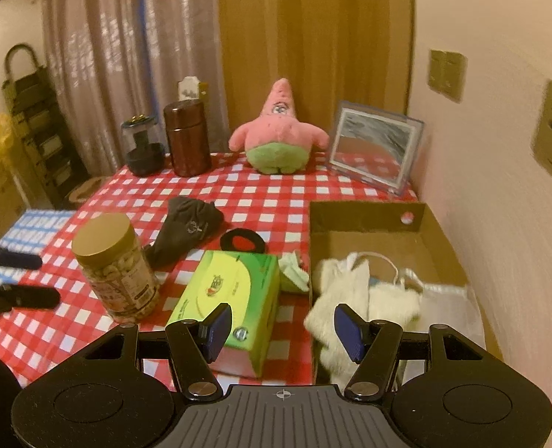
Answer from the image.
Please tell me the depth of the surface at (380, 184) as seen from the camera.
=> 59.4 centimetres.
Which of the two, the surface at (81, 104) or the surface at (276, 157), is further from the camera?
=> The surface at (81, 104).
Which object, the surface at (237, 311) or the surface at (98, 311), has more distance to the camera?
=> The surface at (98, 311).
